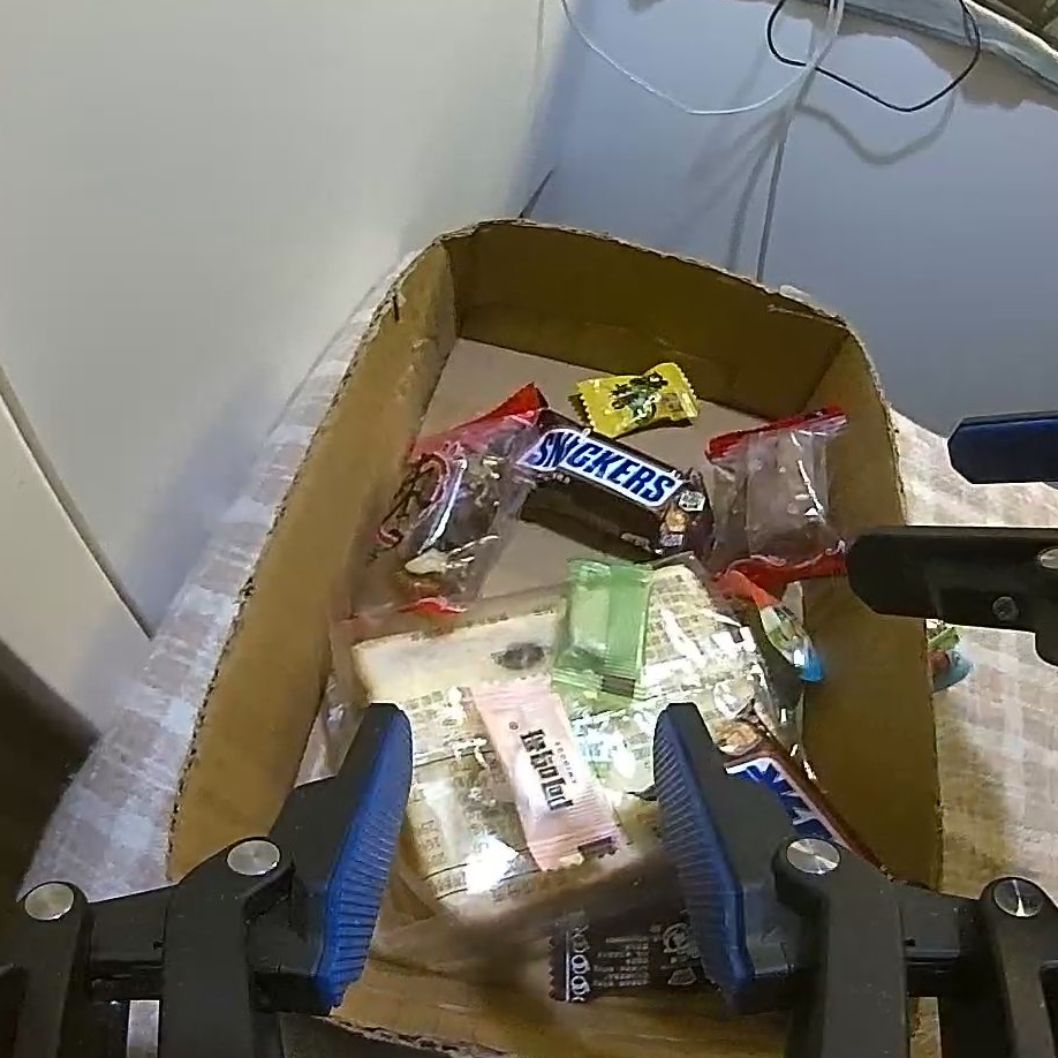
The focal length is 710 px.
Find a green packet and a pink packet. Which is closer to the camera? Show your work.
Green packet: pixel (606, 592), depth ~ 18.4 cm
Pink packet: pixel (561, 807), depth ~ 14.5 cm
Comparison: 14.5 < 18.4
Closer to the camera: pink packet
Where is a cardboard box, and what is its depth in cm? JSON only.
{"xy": [588, 302], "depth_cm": 26.8}
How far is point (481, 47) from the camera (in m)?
0.316
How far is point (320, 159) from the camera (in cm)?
21.9
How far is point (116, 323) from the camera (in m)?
0.149
